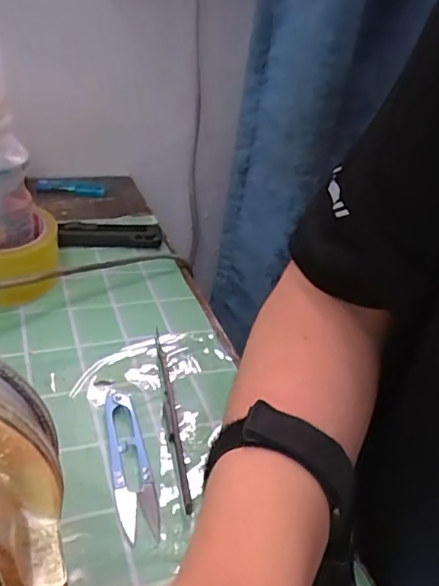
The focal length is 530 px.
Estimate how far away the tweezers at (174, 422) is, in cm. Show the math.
Edges: (155, 330), (187, 514)
Actual size parallel to the image plane ≈ 13.0 cm
Size in the image = √((187 - 155)² + (514 - 330)²) = 187 px
Distance from the camera = focal length × actual size / size in the image = 530 × 13.0 / 187 = 36.8 cm
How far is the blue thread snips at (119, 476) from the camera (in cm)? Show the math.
Edges: (107, 394), (134, 545)
Actual size parallel to the image plane ≈ 9.5 cm
Size in the image = √((134 - 107)² + (545 - 394)²) = 153 px
Distance from the camera = focal length × actual size / size in the image = 530 × 9.5 / 153 = 32.9 cm
